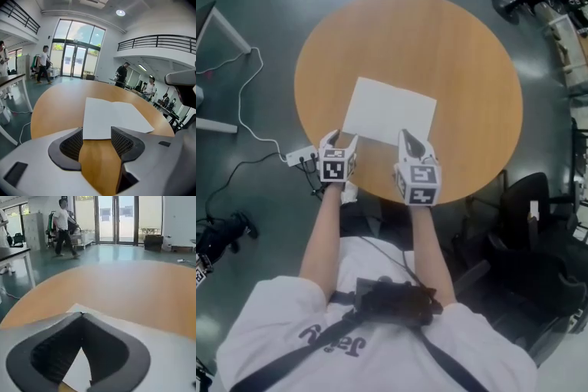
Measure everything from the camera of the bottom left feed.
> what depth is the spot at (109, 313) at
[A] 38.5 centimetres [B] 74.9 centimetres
A
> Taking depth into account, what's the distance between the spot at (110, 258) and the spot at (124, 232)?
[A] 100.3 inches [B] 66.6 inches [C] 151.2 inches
B
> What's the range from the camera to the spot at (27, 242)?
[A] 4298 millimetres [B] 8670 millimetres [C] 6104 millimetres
A
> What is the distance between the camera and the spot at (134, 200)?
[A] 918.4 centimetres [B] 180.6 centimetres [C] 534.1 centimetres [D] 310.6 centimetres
D
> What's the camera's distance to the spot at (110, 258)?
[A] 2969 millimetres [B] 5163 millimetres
A
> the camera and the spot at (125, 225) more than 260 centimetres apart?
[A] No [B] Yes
B
